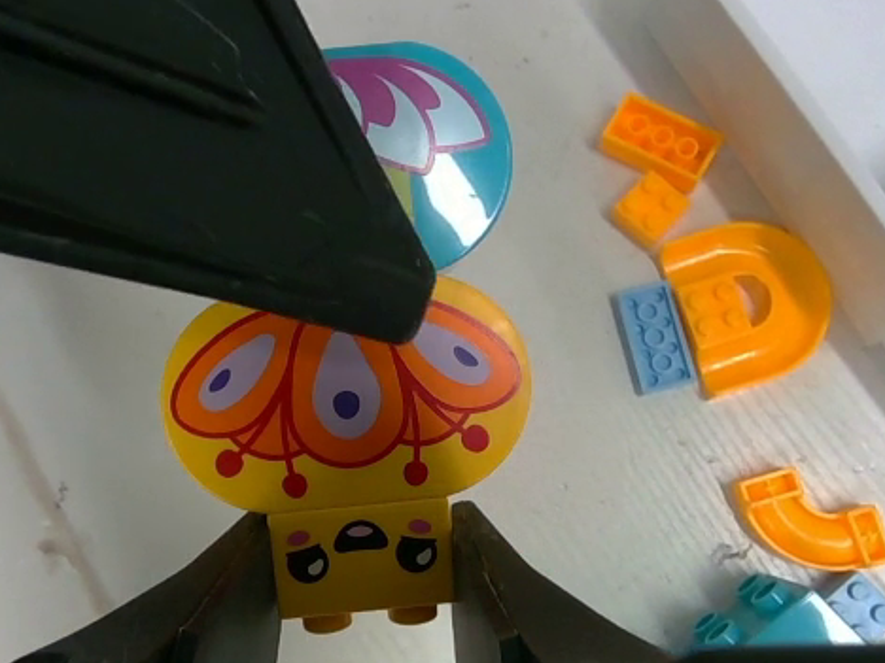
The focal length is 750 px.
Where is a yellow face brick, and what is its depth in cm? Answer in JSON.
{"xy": [362, 554], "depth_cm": 12.9}
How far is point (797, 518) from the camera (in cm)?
20.5
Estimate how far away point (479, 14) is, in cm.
24.4
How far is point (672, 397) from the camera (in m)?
0.221
